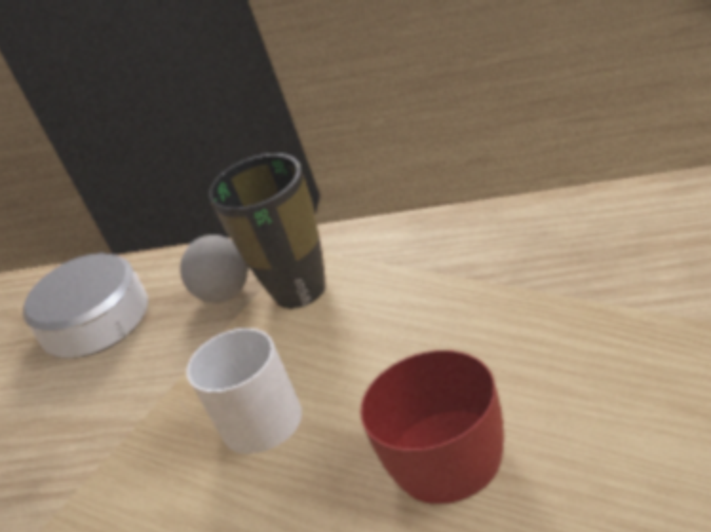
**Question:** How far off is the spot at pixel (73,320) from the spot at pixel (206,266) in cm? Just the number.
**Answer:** 10.1

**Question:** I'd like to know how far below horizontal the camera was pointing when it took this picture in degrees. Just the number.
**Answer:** 35

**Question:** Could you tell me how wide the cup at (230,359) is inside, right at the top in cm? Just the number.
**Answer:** 5.2

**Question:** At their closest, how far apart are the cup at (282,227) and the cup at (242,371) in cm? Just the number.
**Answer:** 7.2

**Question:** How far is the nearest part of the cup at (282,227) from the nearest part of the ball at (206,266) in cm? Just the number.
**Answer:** 1.1

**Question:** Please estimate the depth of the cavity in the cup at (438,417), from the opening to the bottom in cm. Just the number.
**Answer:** 4.6

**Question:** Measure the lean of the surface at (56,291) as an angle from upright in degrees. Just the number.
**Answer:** 90

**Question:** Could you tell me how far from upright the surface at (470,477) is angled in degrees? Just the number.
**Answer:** 10

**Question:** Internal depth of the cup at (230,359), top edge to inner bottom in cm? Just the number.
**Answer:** 5.1

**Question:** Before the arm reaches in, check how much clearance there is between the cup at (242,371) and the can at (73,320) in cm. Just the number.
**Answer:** 13.4

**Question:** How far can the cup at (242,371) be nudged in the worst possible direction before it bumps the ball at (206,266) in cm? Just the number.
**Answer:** 9.8

